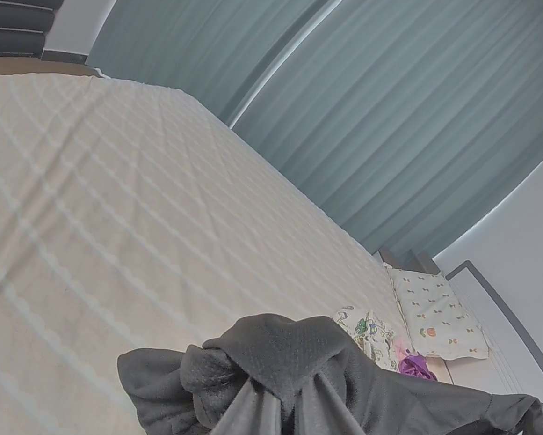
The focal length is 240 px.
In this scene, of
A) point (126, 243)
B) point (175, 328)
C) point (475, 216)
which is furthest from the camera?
point (475, 216)

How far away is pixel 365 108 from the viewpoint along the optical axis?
144.1 centimetres

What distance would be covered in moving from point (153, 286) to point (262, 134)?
4.778ft

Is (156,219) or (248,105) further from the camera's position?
(248,105)

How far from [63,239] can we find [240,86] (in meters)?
1.551

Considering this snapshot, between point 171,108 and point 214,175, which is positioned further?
point 171,108

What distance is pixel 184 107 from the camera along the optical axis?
110.4 centimetres

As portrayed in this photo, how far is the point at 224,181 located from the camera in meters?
0.823

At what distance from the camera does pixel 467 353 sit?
0.782 m

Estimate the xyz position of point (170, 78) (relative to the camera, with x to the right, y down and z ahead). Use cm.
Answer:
(-75.0, -104.1, 163.1)

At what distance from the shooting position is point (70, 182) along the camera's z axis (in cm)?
38.7

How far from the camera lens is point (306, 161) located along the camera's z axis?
1.651m

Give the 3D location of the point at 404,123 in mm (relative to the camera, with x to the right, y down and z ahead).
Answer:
(854, -627, 1410)

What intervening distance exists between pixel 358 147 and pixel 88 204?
152.8 centimetres

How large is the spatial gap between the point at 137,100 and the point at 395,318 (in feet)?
4.616

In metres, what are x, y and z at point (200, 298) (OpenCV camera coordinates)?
(-0.130, 0.144, 0.417)

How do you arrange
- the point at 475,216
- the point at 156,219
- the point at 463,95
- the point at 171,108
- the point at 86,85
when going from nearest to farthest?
the point at 156,219 → the point at 86,85 → the point at 171,108 → the point at 463,95 → the point at 475,216

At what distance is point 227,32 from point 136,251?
1687mm

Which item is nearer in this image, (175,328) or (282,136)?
(175,328)

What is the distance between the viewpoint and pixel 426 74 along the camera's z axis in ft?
4.146

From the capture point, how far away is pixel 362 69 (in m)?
1.358

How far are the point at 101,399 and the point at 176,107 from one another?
44.08 inches

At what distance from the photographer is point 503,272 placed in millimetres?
1013
